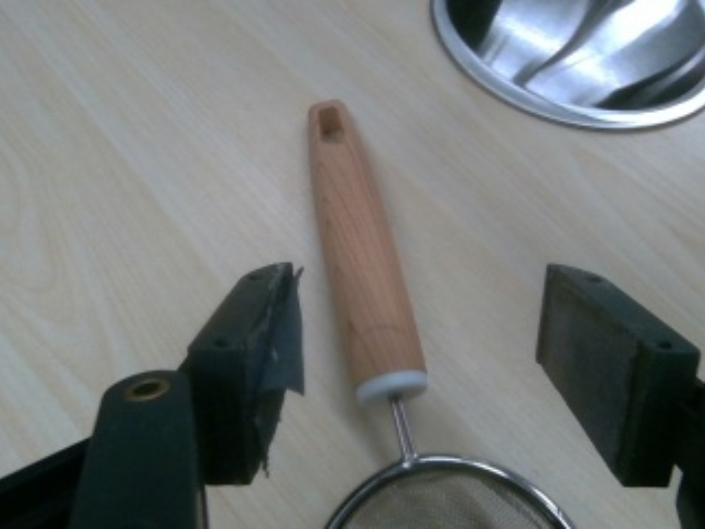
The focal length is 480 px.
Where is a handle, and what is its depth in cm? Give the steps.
Location: (362, 265)
Edge pixels: (327, 258), (394, 242)
Size in pixels = √((394 - 327)² + (258 - 242)²) = 69 px
Physical size ≈ 2.2 cm
Distance from the camera = focal length · physical size / size in pixels = 480 · 2.2 / 69 = 15.3 cm
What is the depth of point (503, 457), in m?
0.14
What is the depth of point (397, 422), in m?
0.13
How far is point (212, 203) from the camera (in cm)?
18.0
